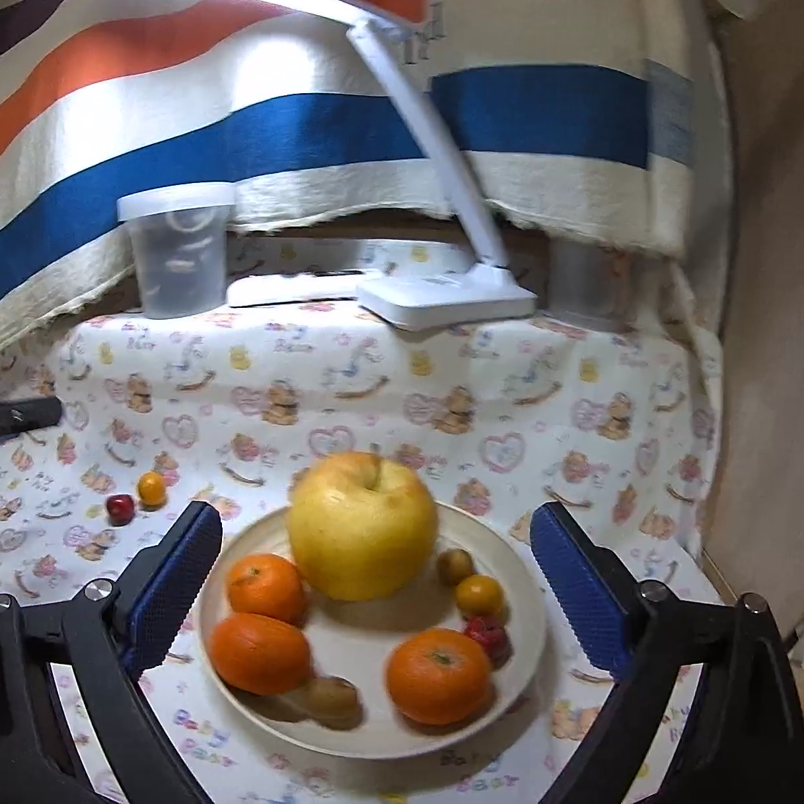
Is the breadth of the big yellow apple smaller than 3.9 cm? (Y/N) N
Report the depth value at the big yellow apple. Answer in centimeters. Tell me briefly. Somewhere near 19.7 cm.
